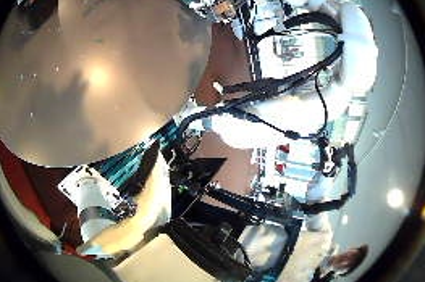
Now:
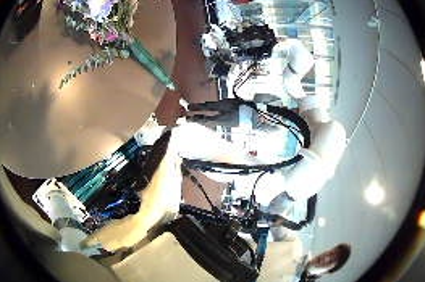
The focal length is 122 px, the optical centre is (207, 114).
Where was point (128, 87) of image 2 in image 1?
[166, 66]
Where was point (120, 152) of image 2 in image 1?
[159, 134]
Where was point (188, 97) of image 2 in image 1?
[222, 80]
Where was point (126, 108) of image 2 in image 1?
[166, 88]
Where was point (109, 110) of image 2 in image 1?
[147, 90]
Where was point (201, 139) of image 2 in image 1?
moved
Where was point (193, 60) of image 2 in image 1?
[224, 42]
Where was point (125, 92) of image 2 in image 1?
[163, 71]
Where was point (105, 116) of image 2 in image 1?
[144, 97]
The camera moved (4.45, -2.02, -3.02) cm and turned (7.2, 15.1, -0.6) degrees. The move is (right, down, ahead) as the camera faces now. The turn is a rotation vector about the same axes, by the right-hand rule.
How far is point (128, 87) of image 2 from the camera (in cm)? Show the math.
In image 1: (166, 66)
Lens distortion: too large to triangulate
Depth ≈ 34.4 cm
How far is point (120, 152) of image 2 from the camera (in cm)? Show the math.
In image 1: (159, 134)
Lens distortion: too large to triangulate
Depth ≈ 38.3 cm
